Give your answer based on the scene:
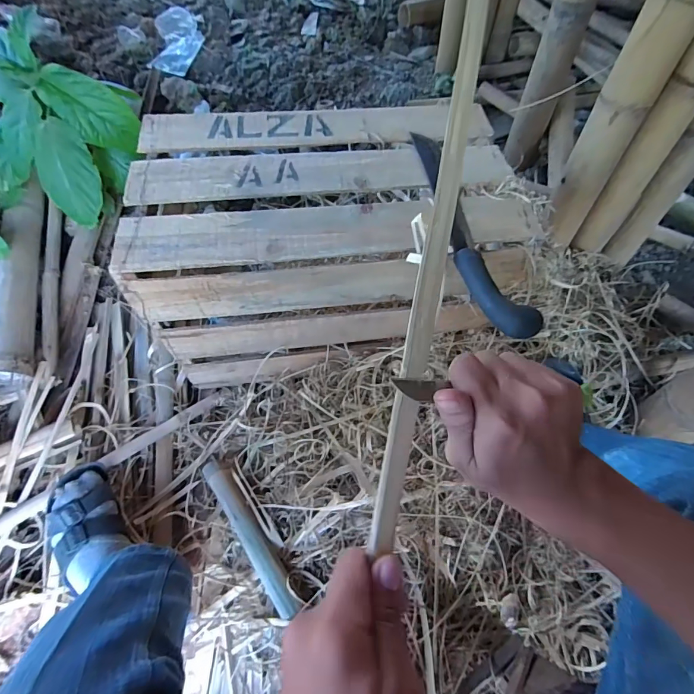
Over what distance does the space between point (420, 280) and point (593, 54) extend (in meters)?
1.27

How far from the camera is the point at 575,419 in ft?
0.82

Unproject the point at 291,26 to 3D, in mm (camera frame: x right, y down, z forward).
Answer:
(-218, -1256, 1553)

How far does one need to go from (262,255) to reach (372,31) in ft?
4.79

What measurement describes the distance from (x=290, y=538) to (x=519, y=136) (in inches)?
46.86

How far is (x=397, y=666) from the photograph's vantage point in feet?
0.60

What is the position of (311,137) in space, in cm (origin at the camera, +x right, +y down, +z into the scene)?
(-5.9, -34.7, 65.6)

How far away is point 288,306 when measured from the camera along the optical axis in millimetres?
604

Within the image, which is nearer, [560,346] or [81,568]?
[81,568]

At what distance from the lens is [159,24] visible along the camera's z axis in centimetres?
142.1

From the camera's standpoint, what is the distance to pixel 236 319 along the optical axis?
863 mm

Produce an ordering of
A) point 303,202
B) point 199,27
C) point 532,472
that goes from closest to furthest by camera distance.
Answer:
point 532,472 → point 303,202 → point 199,27

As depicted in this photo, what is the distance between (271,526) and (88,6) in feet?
6.55

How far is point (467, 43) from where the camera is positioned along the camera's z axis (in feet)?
0.95

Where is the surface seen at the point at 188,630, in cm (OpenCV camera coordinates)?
(-24.5, 43.7, 61.2)

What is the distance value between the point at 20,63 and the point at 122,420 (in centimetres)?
69.8

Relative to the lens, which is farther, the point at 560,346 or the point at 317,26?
the point at 317,26

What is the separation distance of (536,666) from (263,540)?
16.73 inches

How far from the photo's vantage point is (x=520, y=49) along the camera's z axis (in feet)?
4.41

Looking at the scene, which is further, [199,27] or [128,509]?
[199,27]

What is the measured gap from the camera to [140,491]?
2.373ft

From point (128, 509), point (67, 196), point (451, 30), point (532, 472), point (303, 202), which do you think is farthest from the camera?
point (451, 30)

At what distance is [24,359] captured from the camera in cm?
72.2
